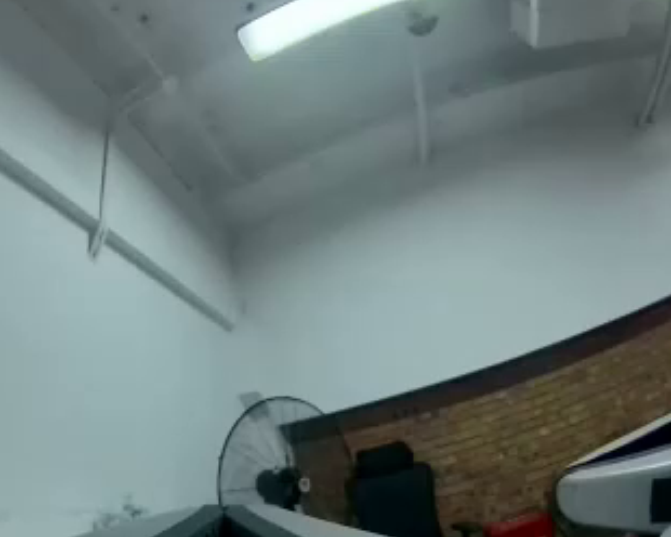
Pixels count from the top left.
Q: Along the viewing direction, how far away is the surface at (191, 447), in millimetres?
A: 1191 mm
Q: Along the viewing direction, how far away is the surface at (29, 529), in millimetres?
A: 370 mm
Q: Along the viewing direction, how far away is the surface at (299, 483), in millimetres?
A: 1173 mm
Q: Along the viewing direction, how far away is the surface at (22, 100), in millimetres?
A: 884 mm
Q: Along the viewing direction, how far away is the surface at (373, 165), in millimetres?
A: 2724 mm
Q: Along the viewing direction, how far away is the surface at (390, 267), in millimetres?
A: 2353 mm
